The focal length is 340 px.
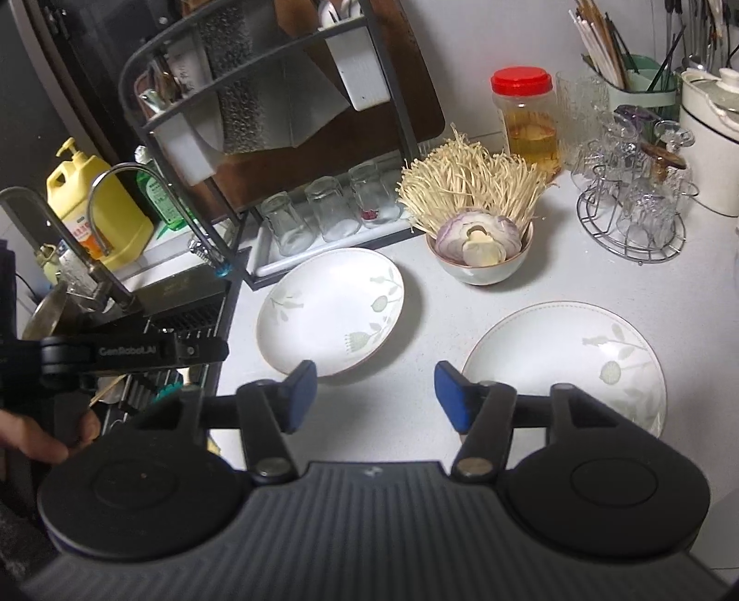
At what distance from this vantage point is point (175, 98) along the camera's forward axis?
0.976 feet

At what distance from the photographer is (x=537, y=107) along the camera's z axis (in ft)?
1.299

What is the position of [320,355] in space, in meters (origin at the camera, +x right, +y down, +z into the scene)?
(-0.061, 0.083, 0.387)

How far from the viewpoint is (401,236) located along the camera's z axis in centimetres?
47.5

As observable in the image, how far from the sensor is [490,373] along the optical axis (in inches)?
11.64

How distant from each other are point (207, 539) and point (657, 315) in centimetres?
41.4

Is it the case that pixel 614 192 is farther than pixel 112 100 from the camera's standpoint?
No

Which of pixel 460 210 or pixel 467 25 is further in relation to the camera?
pixel 467 25

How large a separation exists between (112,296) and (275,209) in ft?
1.479

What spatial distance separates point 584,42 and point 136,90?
1.953 feet

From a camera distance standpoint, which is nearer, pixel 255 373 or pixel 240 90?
pixel 240 90

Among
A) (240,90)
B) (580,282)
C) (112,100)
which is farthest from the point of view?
(112,100)

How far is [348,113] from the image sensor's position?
40.9 cm

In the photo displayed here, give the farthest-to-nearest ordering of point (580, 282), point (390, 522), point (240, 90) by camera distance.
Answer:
point (580, 282)
point (240, 90)
point (390, 522)

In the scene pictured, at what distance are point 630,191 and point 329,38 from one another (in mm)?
365

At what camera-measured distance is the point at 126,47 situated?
1.400 feet

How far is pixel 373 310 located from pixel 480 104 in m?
0.374

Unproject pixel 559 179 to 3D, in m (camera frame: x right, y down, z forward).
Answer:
(0.293, -0.164, 0.465)

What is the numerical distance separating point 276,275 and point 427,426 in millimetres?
312

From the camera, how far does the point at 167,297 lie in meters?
0.594

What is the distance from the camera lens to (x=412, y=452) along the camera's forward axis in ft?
0.930

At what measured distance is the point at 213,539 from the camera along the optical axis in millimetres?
36

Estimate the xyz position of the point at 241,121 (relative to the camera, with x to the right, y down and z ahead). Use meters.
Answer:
(-0.150, -0.185, 0.338)
